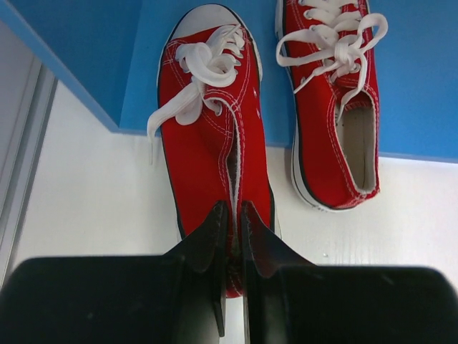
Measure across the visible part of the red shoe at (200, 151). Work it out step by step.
Physical span ≈ 5.8 cm
Opposite edges: (165, 155), (265, 146)
Span in pixels = √((265 - 165)² + (155 - 146)²) = 100 px
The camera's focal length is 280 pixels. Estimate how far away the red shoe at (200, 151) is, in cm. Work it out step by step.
Distance = focal length × physical span / span in pixels = 280 × 5.8 / 100 = 16.2 cm
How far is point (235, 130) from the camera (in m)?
0.15
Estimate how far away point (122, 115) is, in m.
0.26
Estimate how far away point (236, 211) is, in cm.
12.5
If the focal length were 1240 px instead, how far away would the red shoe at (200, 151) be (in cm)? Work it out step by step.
Distance = focal length × physical span / span in pixels = 1240 × 5.8 / 100 = 71.9 cm
